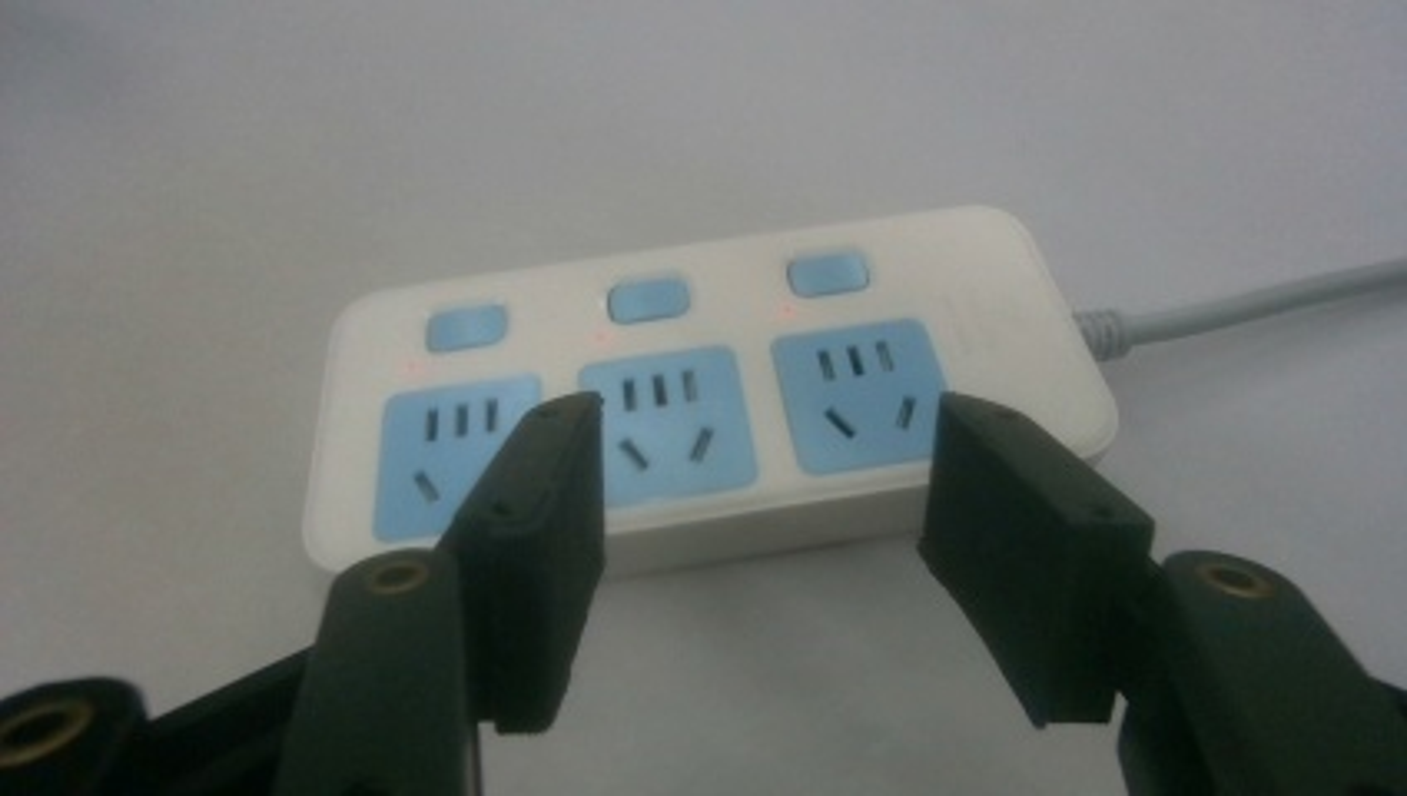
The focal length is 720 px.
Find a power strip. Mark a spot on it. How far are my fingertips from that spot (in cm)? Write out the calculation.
Where the fingertips would meet: pixel (759, 439), depth: about 11.2 cm
Power strip: pixel (768, 349), depth: about 15.7 cm
Ahead = object depth - fingertip depth = 15.7 - 11.2 = 4.5 cm
Right of the fingertips: about 0.5 cm
Down from the fingertips: about -1.7 cm
Straight-line distance = sqrt(ahead^2 + right^2 + down^2) = sqrt(4.5^2 + 0.5^2 + (-1.7)^2) = 4.8 cm
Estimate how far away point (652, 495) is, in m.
0.141
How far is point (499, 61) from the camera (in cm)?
26.1
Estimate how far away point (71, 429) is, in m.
0.191
